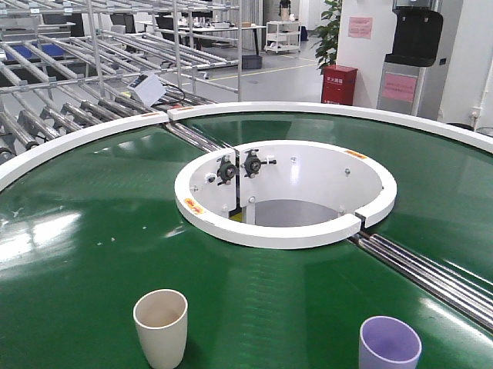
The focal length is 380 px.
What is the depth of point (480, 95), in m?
3.098
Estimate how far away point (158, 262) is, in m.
0.827
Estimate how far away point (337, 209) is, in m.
1.350
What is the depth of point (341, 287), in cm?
75.4
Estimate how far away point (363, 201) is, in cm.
123.2
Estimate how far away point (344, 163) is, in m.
1.280
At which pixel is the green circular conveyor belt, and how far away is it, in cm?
(88, 232), 93.3 cm
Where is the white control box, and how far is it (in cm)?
(148, 90), 206.1 cm
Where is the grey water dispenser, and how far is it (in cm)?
(414, 79), 324.1 cm
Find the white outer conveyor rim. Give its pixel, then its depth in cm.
(10, 167), 116.0 cm
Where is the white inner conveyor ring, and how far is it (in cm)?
(266, 194), 142.7 cm
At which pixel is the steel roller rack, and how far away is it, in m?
(97, 59), 2.304 m
